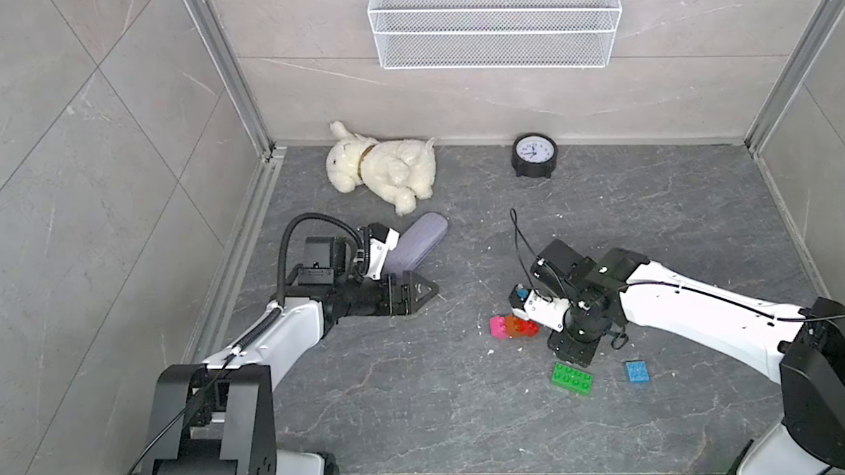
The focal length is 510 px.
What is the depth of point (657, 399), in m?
0.859
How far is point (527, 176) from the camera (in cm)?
116.1
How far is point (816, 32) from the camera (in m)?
1.008
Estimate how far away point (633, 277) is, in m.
0.599
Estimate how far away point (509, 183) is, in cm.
115.9
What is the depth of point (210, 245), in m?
1.046
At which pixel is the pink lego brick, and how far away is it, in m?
(497, 327), 0.904 m
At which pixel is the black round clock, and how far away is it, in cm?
(535, 154), 117.4 cm
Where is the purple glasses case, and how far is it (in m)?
(416, 241), 1.019 m
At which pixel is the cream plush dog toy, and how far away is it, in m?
(400, 171), 1.032 m
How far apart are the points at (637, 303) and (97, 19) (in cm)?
83.7
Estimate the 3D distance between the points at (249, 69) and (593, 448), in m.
0.996
